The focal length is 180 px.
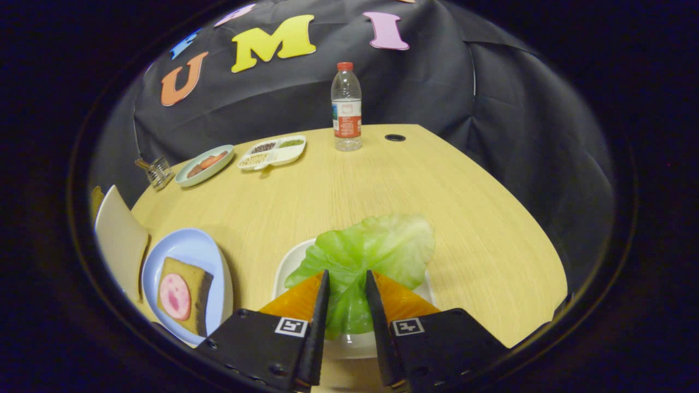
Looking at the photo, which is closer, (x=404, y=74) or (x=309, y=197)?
(x=309, y=197)

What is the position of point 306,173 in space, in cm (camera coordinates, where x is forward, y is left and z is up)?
(32.5, 9.1, 5.9)

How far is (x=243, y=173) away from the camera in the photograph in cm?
34.7

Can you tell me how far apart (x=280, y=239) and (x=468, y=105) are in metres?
0.919

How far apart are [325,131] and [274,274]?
51.6cm

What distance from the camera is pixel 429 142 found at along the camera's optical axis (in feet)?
1.421

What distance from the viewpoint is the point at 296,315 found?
0.073 metres

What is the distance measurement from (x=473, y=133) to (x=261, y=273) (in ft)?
3.006

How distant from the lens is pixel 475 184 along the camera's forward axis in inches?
10.91

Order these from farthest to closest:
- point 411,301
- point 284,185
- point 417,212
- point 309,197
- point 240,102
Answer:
point 240,102 > point 284,185 > point 309,197 > point 417,212 > point 411,301

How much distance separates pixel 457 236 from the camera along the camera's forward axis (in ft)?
0.628

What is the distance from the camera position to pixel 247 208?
24.7 centimetres

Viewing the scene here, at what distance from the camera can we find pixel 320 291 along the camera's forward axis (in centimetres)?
10.4

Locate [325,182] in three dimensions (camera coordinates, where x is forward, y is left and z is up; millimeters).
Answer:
(298, 50, 36)

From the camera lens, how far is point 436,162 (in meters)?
0.343

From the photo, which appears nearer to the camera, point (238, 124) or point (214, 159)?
point (214, 159)

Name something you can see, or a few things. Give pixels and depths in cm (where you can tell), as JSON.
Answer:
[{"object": "white divided tray", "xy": [274, 152], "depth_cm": 38.3}, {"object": "light blue plate", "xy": [188, 248]}, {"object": "wooden table", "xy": [338, 185], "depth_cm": 28.7}, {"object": "clear plastic water bottle", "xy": [346, 109]}, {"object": "pale green oval dish", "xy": [205, 165]}, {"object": "small glass holder", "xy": [157, 171]}]

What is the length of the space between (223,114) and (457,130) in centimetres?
106.7
